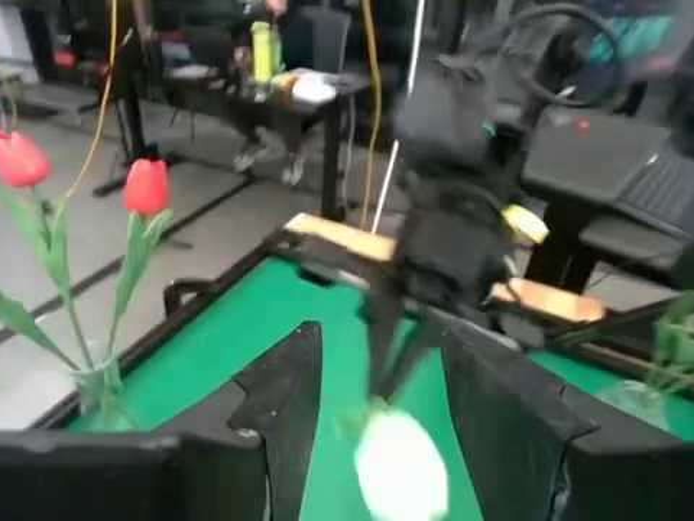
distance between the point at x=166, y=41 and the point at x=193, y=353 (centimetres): 266.2
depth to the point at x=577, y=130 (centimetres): 122.8
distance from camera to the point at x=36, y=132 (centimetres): 418.2
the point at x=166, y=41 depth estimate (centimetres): 273.9
